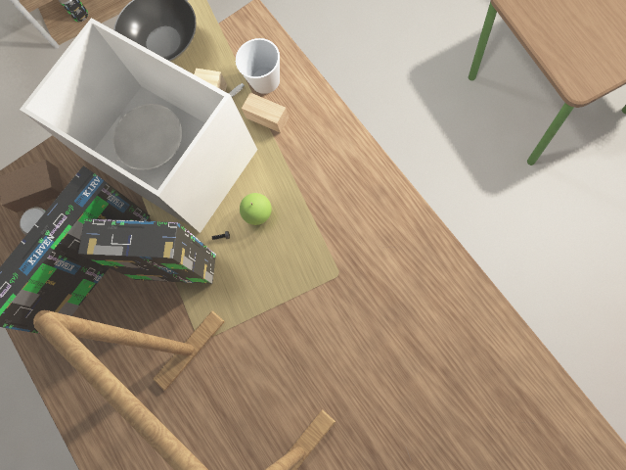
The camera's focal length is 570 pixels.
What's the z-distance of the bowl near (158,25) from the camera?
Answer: 123.0 cm
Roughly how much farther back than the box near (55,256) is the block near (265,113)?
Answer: 17.0 cm
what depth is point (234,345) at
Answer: 104.1 cm
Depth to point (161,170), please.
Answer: 114.2 cm
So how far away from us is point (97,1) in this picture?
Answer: 233.4 cm
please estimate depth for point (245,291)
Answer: 106.4 cm
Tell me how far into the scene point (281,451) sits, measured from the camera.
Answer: 98.5 cm
